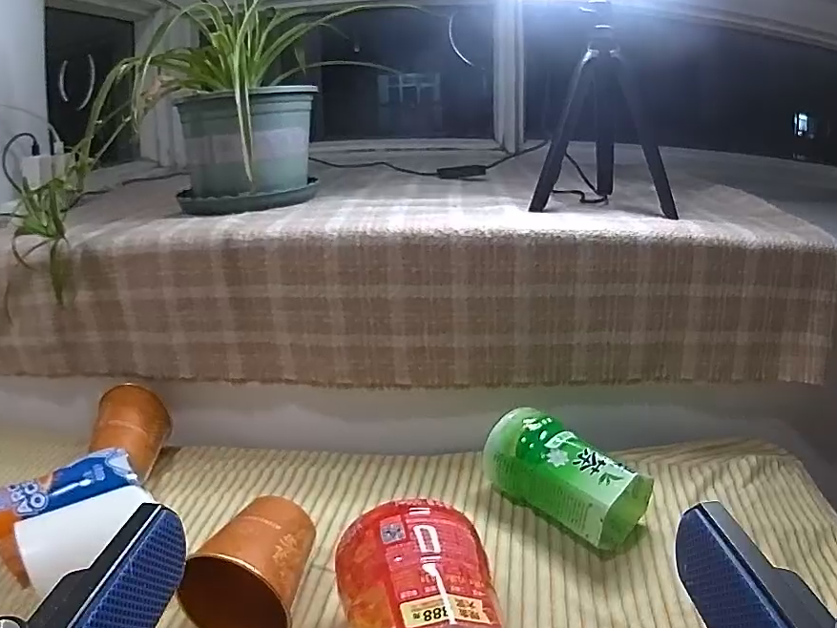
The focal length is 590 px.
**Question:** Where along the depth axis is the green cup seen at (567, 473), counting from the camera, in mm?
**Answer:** 382

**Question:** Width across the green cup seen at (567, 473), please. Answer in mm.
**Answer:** 62

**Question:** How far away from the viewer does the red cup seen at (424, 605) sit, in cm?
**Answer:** 24.6

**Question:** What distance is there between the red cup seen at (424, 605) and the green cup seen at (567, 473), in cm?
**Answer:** 16.8

